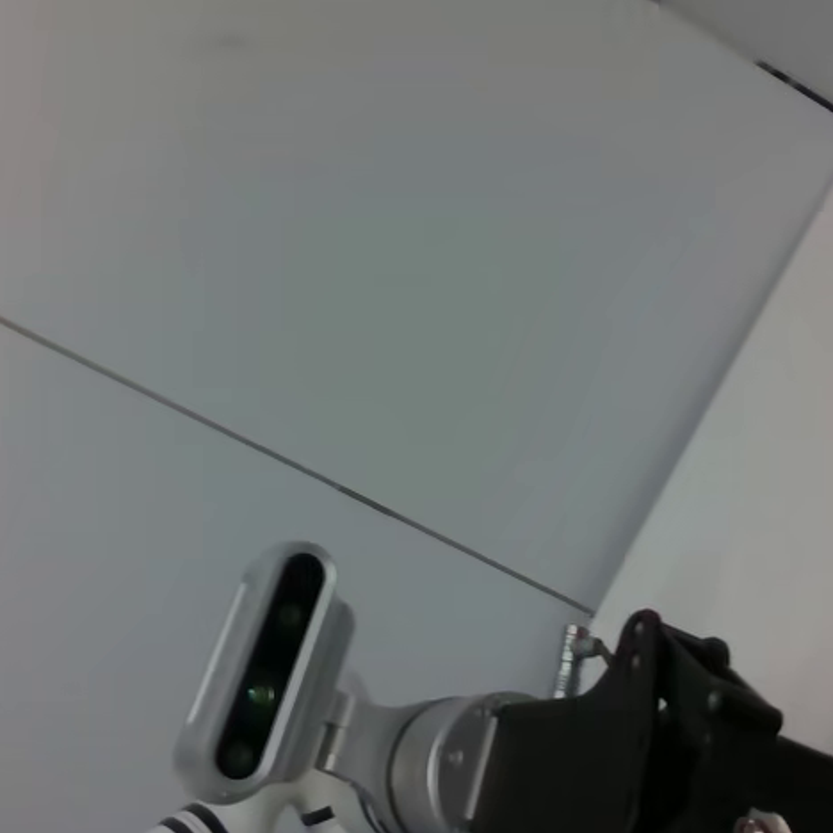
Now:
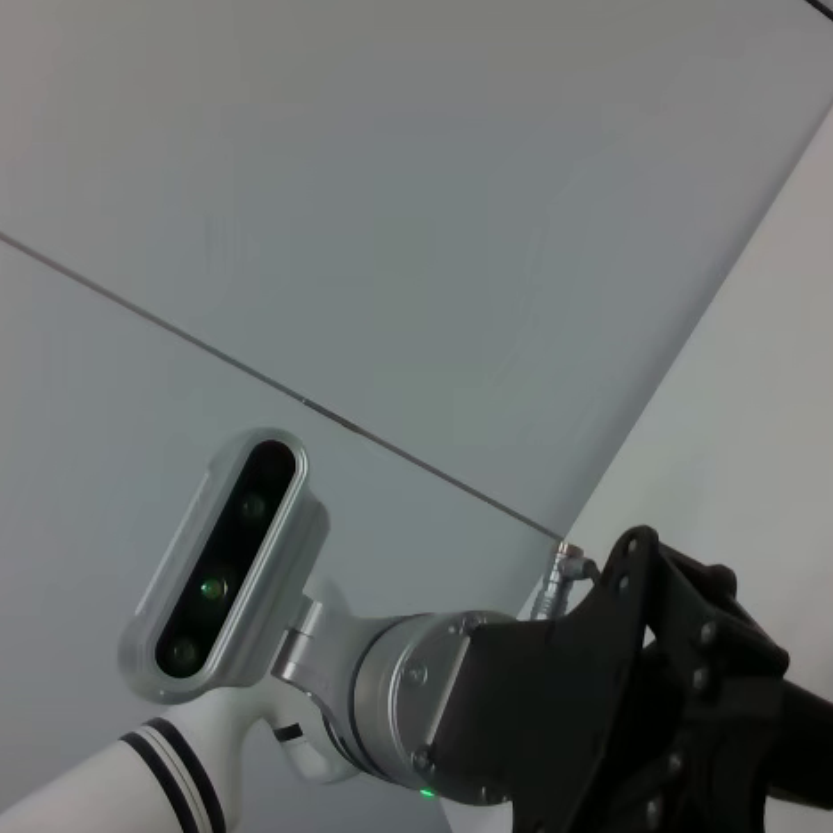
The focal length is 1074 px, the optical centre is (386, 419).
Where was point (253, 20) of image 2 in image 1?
[273, 129]
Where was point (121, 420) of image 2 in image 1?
[155, 507]
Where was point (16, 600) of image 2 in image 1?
[56, 686]
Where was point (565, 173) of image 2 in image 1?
[573, 258]
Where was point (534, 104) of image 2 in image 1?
[541, 194]
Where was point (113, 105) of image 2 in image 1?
[144, 212]
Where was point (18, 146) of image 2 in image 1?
[57, 253]
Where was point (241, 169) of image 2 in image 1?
[264, 266]
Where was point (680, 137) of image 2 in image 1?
[683, 220]
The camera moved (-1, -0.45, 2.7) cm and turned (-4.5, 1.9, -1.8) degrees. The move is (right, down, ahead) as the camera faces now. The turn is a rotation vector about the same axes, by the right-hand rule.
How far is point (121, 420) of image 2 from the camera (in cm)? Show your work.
Match in image 1: (155, 507)
Lens distortion: small
With the camera's turn undone = (155, 507) rotated by (4.5, -1.9, 1.8) degrees = (117, 415)
Disparity in y = 415 - 420 = -5 px, too small to triangulate
Estimated depth ≈ 74.4 cm
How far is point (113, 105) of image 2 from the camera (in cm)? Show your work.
Match in image 1: (144, 212)
Lens distortion: small
With the camera's turn undone = (144, 212) rotated by (4.5, -1.9, 1.8) degrees = (109, 113)
Disparity in y = 113 - 105 = 8 px, too small to triangulate
Estimated depth ≈ 69.8 cm
